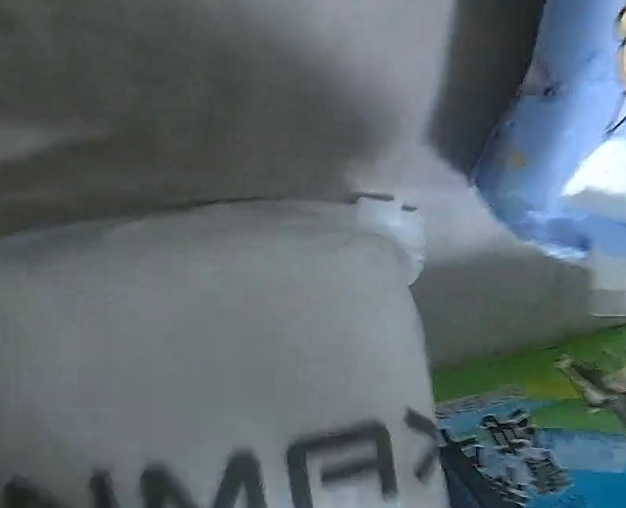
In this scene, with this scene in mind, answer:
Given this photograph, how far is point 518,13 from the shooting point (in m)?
0.118

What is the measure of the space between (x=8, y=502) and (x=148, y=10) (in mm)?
106

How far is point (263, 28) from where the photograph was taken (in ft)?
0.342

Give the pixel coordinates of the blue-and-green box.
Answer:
(615, 453)

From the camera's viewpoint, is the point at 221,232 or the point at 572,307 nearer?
the point at 221,232

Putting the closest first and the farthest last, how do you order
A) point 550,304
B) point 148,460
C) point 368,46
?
1. point 148,460
2. point 368,46
3. point 550,304

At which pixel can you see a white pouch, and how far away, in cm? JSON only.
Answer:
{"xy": [194, 430], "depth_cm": 7.4}

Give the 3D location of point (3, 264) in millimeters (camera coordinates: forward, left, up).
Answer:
(78, 59, -1)

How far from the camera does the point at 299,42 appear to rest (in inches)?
4.28

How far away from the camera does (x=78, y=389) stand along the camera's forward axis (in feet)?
0.237

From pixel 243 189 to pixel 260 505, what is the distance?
0.081 meters

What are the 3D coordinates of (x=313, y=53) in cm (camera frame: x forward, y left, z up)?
(11.1, -0.2, 4.9)

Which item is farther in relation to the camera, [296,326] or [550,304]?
[550,304]

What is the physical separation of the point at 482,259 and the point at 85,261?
138 mm

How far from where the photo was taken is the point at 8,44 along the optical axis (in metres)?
0.085

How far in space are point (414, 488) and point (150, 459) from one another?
2.01 inches

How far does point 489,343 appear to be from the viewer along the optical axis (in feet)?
0.659

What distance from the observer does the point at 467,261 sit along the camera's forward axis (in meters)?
0.169

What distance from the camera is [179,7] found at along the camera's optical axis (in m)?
0.095
